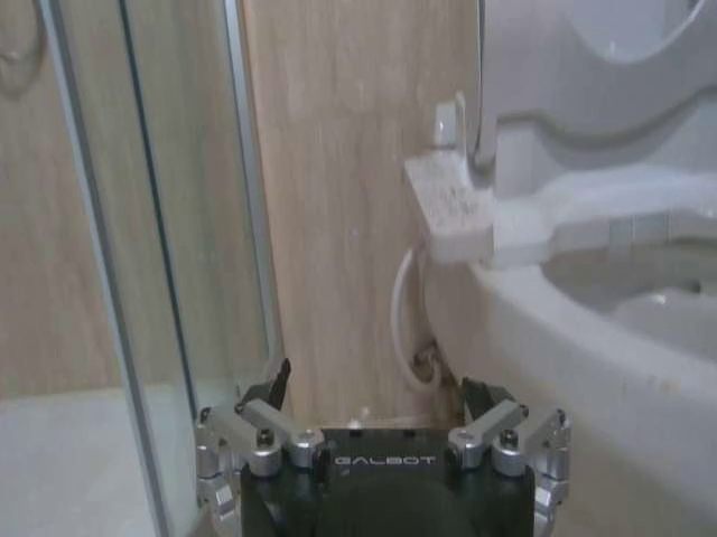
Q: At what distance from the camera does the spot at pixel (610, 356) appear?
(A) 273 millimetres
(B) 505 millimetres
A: (A)
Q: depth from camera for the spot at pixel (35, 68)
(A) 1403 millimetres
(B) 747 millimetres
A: (B)
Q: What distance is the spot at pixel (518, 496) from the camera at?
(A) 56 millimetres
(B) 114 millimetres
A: (B)
